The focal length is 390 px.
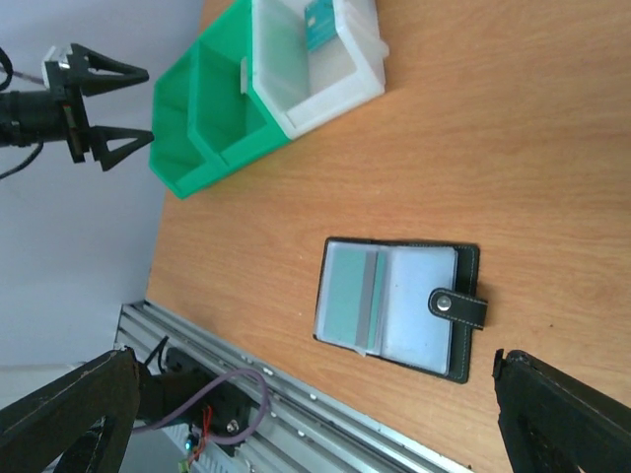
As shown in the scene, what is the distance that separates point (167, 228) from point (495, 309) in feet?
1.78

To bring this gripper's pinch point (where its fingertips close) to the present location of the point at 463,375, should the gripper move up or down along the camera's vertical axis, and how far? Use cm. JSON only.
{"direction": "down", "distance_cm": 7.1}

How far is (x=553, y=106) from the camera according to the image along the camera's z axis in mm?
272

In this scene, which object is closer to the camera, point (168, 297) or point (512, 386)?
point (512, 386)

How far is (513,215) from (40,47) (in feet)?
2.29

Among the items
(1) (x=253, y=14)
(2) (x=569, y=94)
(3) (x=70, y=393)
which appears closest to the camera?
(3) (x=70, y=393)

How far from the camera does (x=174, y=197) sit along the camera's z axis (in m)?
0.66

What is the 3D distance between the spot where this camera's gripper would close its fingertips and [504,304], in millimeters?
227

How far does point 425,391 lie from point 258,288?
0.23m

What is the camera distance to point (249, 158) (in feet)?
1.53

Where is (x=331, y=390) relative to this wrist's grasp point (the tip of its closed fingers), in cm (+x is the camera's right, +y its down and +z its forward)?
(1.8, 11.7, 27.5)

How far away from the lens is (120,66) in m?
0.44

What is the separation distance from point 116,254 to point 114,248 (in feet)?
0.04

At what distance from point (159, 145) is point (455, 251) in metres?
0.45

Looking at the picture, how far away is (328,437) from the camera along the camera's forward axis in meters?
0.37

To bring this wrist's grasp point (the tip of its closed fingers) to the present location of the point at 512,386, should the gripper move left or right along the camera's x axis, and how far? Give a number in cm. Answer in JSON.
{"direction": "right", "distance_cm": 4.4}

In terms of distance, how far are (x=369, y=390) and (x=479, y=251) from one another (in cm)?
15.5

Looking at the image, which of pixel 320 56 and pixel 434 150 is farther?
pixel 320 56

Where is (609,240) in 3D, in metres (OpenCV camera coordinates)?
(0.185, 0.005, 0.239)

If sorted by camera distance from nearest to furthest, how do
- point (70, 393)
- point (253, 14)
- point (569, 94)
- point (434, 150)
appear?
1. point (70, 393)
2. point (569, 94)
3. point (434, 150)
4. point (253, 14)

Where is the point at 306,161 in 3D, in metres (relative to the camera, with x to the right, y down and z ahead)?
(-0.007, -0.083, 0.443)

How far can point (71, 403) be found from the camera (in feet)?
0.23

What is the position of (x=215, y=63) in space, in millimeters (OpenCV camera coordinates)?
(-130, -227, 514)

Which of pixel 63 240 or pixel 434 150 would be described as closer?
pixel 434 150

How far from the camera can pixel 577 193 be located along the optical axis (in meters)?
0.26

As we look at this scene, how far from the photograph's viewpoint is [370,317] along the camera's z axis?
13.36 inches

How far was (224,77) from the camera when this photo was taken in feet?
1.71
